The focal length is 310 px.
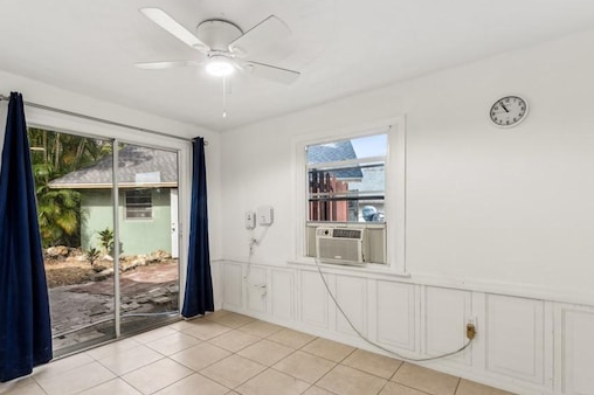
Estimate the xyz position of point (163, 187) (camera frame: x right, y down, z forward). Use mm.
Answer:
(-1709, -118, 3797)

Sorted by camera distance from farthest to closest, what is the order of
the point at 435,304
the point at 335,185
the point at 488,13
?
the point at 335,185 → the point at 435,304 → the point at 488,13

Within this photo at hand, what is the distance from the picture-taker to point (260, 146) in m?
3.95

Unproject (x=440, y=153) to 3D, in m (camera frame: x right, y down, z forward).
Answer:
(1.20, -0.36, 2.70)

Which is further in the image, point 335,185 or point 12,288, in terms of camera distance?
point 335,185

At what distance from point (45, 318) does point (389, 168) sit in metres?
3.35

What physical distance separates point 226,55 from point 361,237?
6.59 ft

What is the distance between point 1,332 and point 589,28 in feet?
15.5

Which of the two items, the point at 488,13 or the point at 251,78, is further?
the point at 251,78

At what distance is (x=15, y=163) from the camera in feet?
7.77

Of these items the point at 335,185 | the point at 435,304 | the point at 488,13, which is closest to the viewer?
the point at 488,13

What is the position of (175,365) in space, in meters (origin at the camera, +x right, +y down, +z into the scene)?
(-1.10, 1.52, 2.61)

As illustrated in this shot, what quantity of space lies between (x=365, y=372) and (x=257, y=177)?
249cm

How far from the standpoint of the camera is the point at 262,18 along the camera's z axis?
6.19ft

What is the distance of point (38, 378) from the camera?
2312 millimetres

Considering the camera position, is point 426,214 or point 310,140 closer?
point 426,214

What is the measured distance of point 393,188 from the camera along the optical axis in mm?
2928

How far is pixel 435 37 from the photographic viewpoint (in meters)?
2.21

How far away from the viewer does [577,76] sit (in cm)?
222

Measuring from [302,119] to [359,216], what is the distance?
130cm

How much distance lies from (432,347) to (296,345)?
127 centimetres

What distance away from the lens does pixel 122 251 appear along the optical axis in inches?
128

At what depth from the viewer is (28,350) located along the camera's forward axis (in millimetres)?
2303
